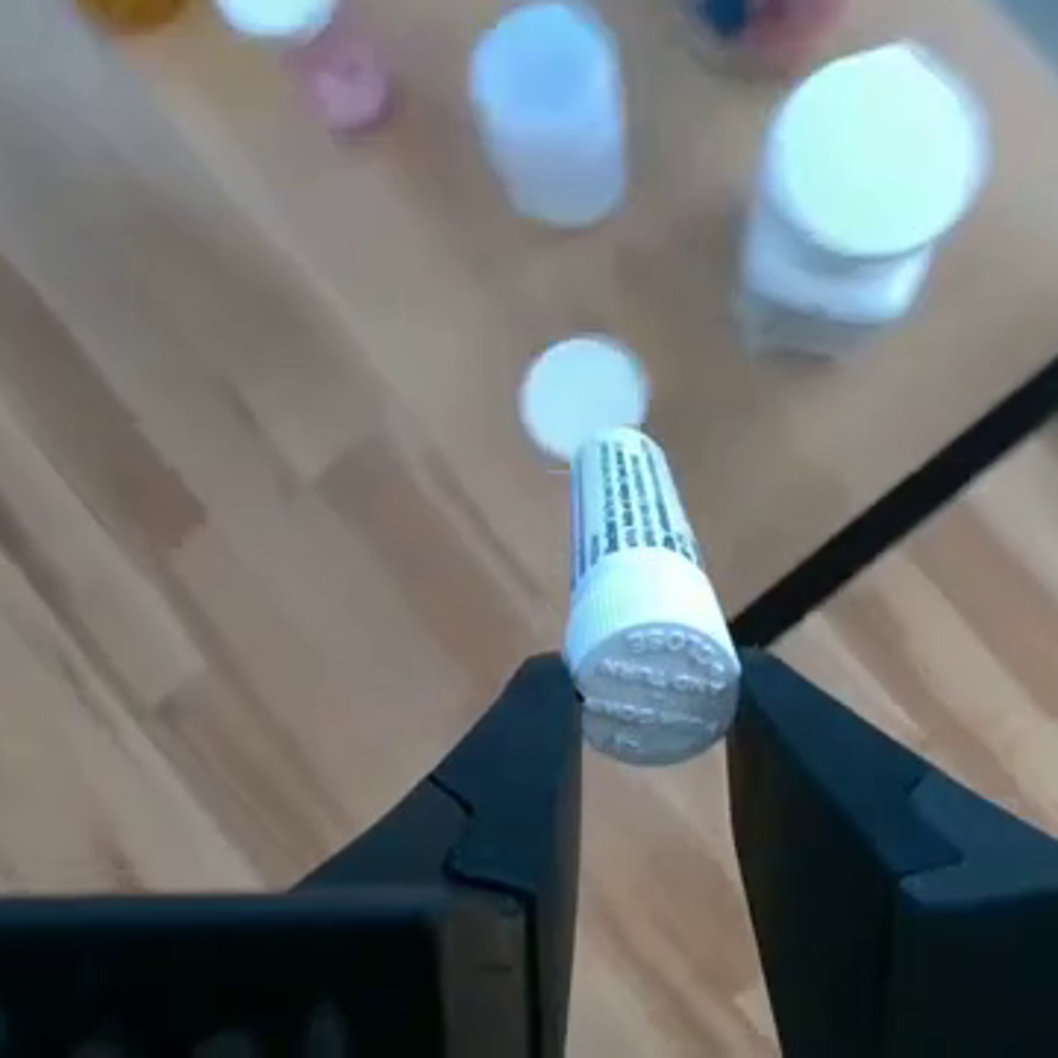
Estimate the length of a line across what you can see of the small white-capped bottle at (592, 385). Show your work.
Actual size ≈ 2.7 cm
Endpoints: (525, 423), (635, 362)
Apparent size = √((635 - 525)² + (423 - 362)²) = 126 px
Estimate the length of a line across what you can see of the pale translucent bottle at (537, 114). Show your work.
Actual size ≈ 3.4 cm
Endpoints: (474, 114), (624, 114)
Apparent size = 624 - 474 = 150 px
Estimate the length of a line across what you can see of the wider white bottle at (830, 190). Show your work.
Actual size ≈ 3.8 cm
Endpoints: (759, 174), (957, 220)
Apparent size = √((957 - 759)² + (220 - 174)²) = 203 px
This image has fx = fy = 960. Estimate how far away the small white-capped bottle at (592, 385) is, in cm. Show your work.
Depth = focal length × actual size / apparent size = 960 × 2.7 / 126 = 20.6 cm
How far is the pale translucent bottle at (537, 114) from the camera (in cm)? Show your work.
Depth = focal length × actual size / apparent size = 960 × 3.4 / 150 = 21.8 cm
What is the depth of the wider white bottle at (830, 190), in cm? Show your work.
Depth = focal length × actual size / apparent size = 960 × 3.8 / 203 = 18.0 cm
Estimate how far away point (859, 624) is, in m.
0.402
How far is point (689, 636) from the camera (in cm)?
9.8
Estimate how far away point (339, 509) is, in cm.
41.9
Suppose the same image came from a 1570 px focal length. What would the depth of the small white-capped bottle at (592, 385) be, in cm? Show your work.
Depth = focal length × actual size / apparent size = 1570 × 2.7 / 126 = 33.6 cm
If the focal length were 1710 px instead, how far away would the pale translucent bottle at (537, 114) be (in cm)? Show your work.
Depth = focal length × actual size / apparent size = 1710 × 3.4 / 150 = 38.8 cm
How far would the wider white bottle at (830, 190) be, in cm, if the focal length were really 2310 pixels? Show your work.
Depth = focal length × actual size / apparent size = 2310 × 3.8 / 203 = 43.2 cm
